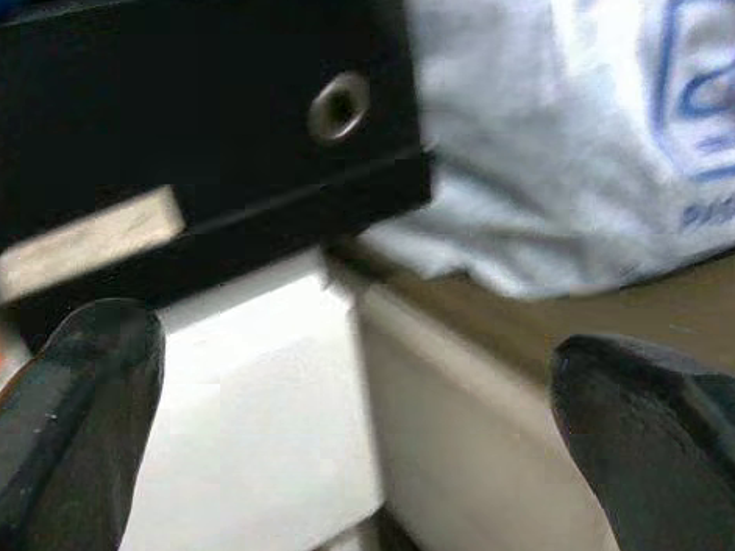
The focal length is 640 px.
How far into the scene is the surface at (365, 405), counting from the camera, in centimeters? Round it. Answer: 38 centimeters.
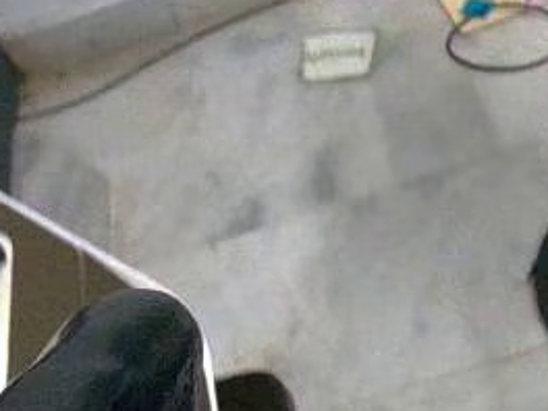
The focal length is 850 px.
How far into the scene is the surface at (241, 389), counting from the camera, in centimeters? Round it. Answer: 51 centimeters.
